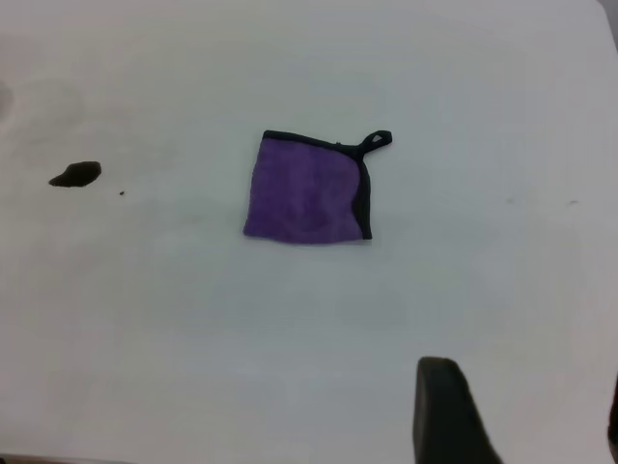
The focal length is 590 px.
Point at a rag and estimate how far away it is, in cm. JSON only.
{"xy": [307, 188], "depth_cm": 56.6}
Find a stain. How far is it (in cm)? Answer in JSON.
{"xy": [74, 175], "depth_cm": 58.0}
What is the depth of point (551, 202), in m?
0.56
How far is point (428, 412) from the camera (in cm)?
10.1
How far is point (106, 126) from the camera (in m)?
0.61
